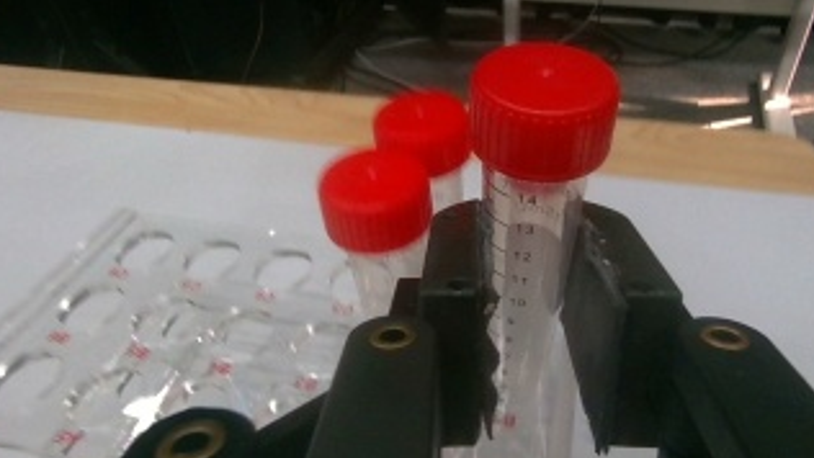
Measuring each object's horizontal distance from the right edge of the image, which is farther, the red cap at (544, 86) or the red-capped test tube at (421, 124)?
The red-capped test tube.

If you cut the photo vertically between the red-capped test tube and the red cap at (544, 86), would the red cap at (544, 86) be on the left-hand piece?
No.

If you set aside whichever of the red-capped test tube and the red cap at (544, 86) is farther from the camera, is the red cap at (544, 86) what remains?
Yes.

